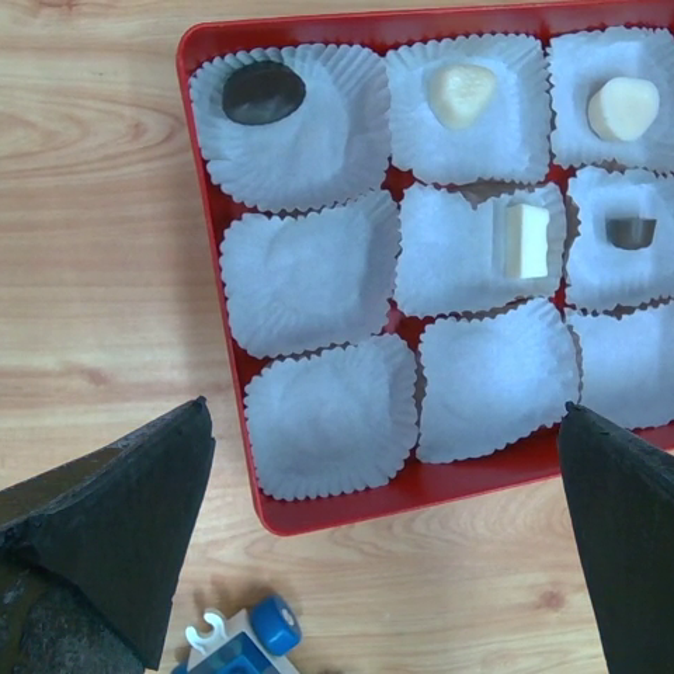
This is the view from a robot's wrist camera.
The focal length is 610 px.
Operator: Suppose you stand behind the camera facing the same way. Which shoulder, right or left, is the pale block at 525,239 farther from?
A) right
B) left
Robot: B
Operator: Which way, left or right, should the robot turn its wrist to bring the cream heart to the middle of the picture?
A) right
B) left
Robot: A
Operator: Which direction, right or left, in the camera's frame, would you tell someone to slide the pale block at 525,239 so it sits level with the gripper side to side?
A) right
B) left
Robot: B
Operator: If the picture were flipped upside down, would the cream heart be below the pale block at 525,239?
A) yes
B) no
Robot: A
